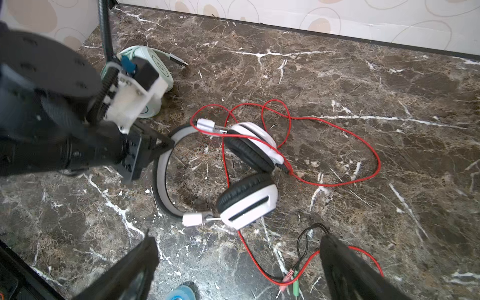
the white-and-black headset near column 247, row 200 side-to-side offset from the fingertips (centimetres; positive means right) = 1.2
remaining stroke from the fingertips to the white-and-black headset near column 247, row 200 (centimetres) = 10.0
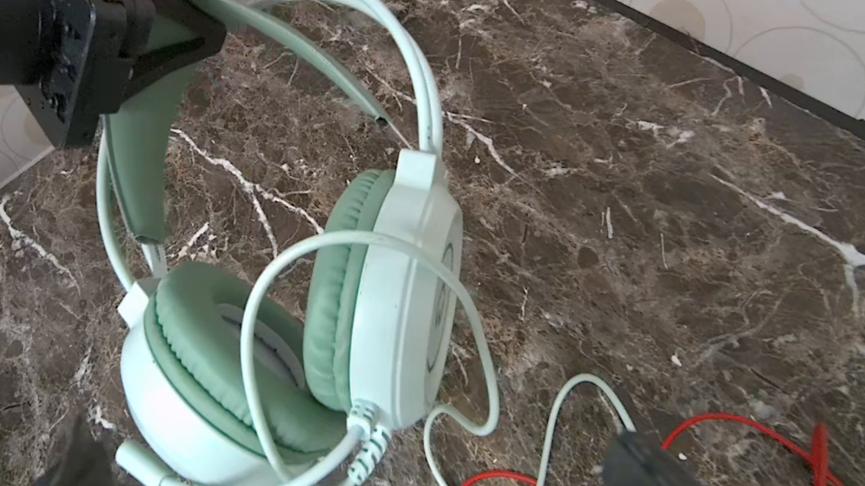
the mint headset near column 258, row 396 side-to-side offset from the fingertips (centimetres; positive means right) = -3.6
remaining stroke from the fingertips to the mint headset near column 258, row 396 (centimetres) = 7.4
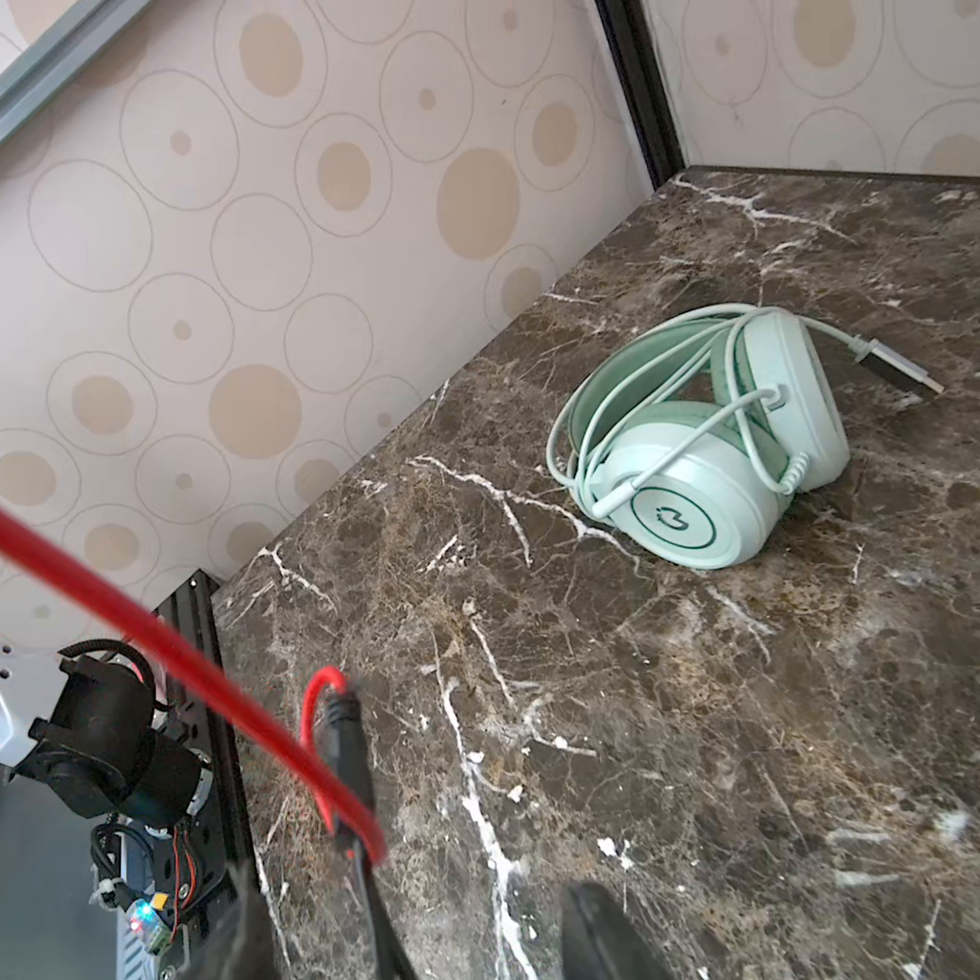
the mint green headphones near column 689, row 473 side-to-side offset from the fingertips (centimetres; use signs: + is right) = 14.5
remaining stroke from the fingertips to the mint green headphones near column 689, row 473 (centimetres) = 25.4
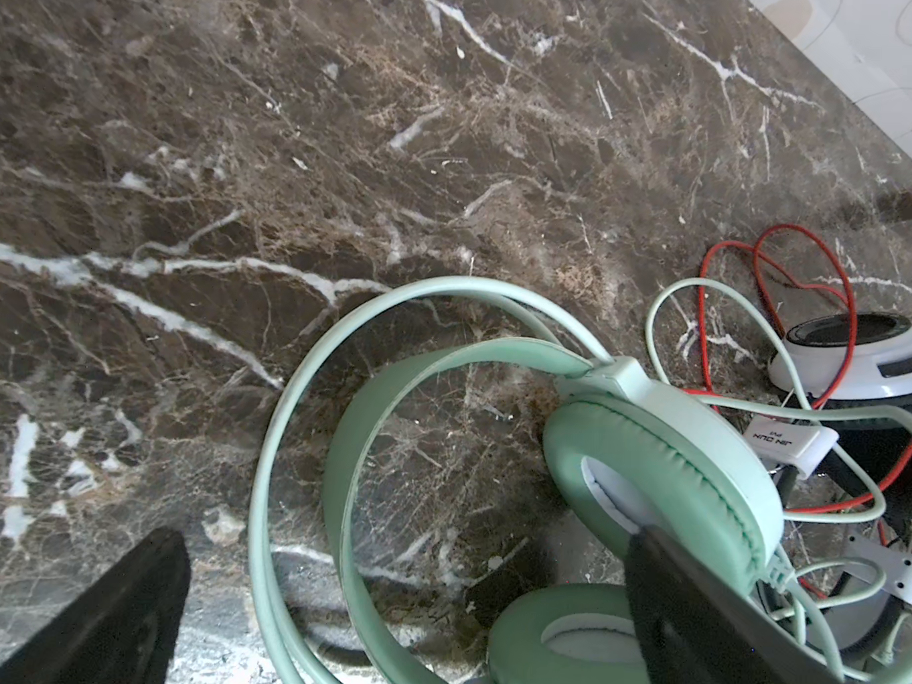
the mint headset near column 648, row 461 side-to-side offset from the fingertips (centimetres; use signs: + is right) = 10.3
remaining stroke from the fingertips to the mint headset near column 648, row 461 (centimetres) = 7.6
